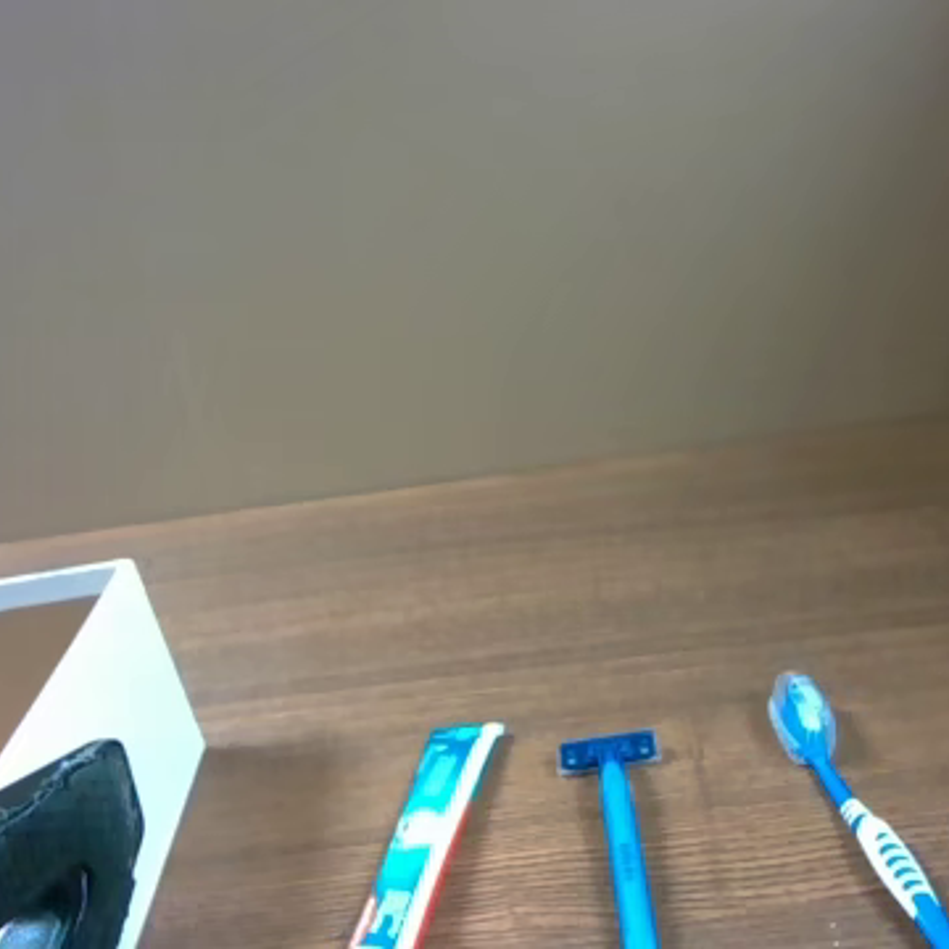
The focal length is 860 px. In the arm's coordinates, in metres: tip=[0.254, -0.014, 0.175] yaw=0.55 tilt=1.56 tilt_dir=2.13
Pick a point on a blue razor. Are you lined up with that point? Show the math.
Blue razor: at (604, 752)
Where the gripper would land if lowered vertically: below the picture
Gap right in the picture ≈ -0.008 m
Gap up in the picture ≈ 0.200 m
Picture right, in the arm's axes = (cos(yaw), sin(yaw)) = (cos(0.55), sin(0.55)) = (0.853, 0.523)
Picture up, in the arm's axes = (-sin(yaw), cos(yaw)) = (-0.523, 0.853)
Move = gap right × picture right + gap up × picture up = -0.008 × (0.853, 0.523) + 0.200 × (-0.523, 0.853) = (-0.111, 0.166) m
Goal = tip + move = (0.254, -0.014) + (-0.111, 0.166) = (0.143, 0.152) m
Length of the move = √((-0.111)² + 0.166²) = 0.200 m
Lined up (within 0.02 m)? 0.200 ≥ 0.02, so no
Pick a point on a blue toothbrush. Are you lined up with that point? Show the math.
Blue toothbrush: at (802, 720)
Where the gripper would land if lowered vertically: below the picture
Gap right in the picture ≈ 0.073 m
Gap up in the picture ≈ 0.197 m
Picture right, in the arm's axes = (cos(yaw), sin(yaw)) = (cos(0.55), sin(0.55)) = (0.853, 0.523)
Picture up, in the arm's axes = (-sin(yaw), cos(yaw)) = (-0.523, 0.853)
Move = gap right × picture right + gap up × picture up = 0.073 × (0.853, 0.523) + 0.197 × (-0.523, 0.853) = (-0.041, 0.206) m
Goal = tip + move = (0.254, -0.014) + (-0.041, 0.206) = (0.213, 0.192) m
Length of the move = √((-0.041)² + 0.206²) = 0.210 m
Lined up (within 0.02 m)? 0.210 ≥ 0.02, so no
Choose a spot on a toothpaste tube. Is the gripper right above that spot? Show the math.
Toothpaste tube: at (457, 749)
Where the gripper would land if lowered vertically: below the picture
Gap right in the picture ≈ -0.069 m
Gap up in the picture ≈ 0.203 m
Picture right, in the arm's axes = (cos(yaw), sin(yaw)) = (cos(0.55), sin(0.55)) = (0.853, 0.523)
Picture up, in the arm's axes = (-sin(yaw), cos(yaw)) = (-0.523, 0.853)
Move = gap right × picture right + gap up × picture up = -0.069 × (0.853, 0.523) + 0.203 × (-0.523, 0.853) = (-0.165, 0.137) m
Goal = tip + move = (0.254, -0.014) + (-0.165, 0.137) = (0.089, 0.123) m
Length of the move = √((-0.165)² + 0.137²) = 0.214 m
Lined up (within 0.02 m)? 0.214 ≥ 0.02, so no
